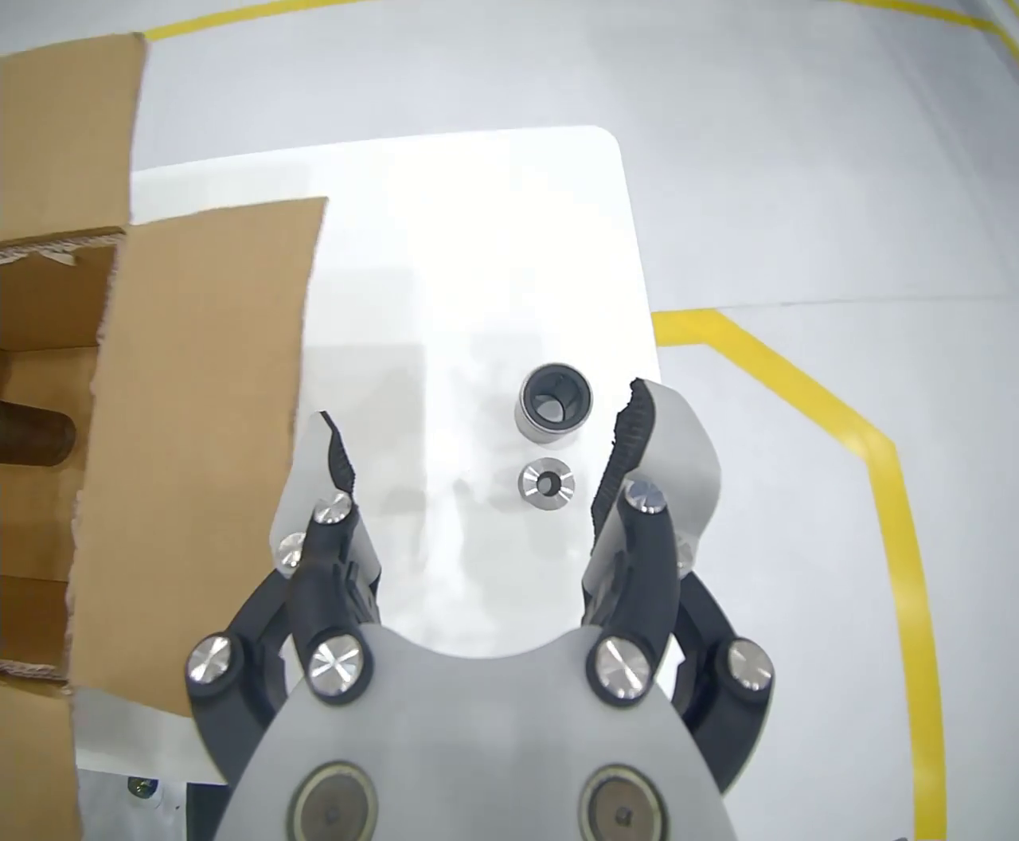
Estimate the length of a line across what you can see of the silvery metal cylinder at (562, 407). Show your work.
Real size ≈ 5.1 cm
Endpoints: (520, 393), (588, 416)
Size in pixels = sqrt((588 - 520)^2 + (416 - 393)^2) = 72 px
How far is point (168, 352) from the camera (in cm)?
17.3
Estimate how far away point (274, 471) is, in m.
0.148
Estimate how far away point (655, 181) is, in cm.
109.4
